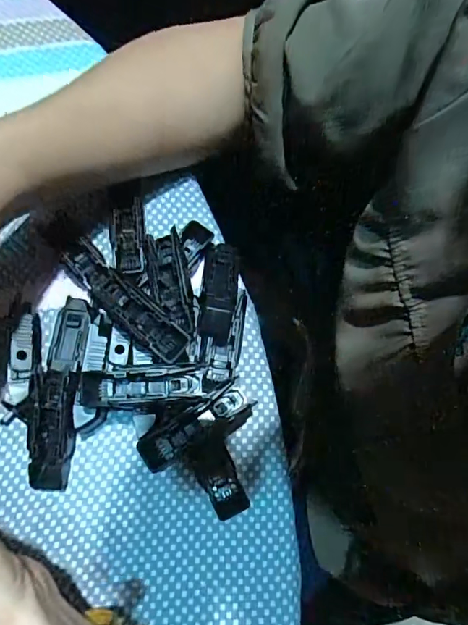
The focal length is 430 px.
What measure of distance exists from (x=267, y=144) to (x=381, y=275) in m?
0.12

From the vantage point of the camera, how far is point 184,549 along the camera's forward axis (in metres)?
0.23

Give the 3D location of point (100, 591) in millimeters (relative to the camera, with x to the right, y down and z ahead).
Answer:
(-72, 152, 220)

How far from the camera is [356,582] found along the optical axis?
0.41 meters

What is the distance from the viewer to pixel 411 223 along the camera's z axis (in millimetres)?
250

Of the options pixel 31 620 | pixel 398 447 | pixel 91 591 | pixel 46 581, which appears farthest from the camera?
pixel 398 447

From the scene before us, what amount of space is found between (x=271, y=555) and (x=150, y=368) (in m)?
0.12

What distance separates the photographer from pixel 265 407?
25.8 centimetres

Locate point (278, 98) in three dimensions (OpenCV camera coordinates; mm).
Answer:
(26, -127, 276)

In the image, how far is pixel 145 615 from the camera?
217mm

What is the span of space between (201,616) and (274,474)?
0.08 m

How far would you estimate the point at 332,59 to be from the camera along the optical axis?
0.837 feet

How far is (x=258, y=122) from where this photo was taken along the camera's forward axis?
290 millimetres

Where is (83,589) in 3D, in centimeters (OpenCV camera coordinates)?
(-8.1, 15.1, 22.0)

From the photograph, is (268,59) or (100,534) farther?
(268,59)

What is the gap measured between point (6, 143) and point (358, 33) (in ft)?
0.63

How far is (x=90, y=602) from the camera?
0.22 meters

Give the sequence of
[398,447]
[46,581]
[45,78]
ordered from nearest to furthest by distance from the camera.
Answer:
[46,581], [45,78], [398,447]

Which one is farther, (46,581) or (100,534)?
(100,534)

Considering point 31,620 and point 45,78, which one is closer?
point 31,620

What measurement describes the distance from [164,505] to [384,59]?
0.879 ft

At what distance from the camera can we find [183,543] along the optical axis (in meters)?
0.23

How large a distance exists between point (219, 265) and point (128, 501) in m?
0.15
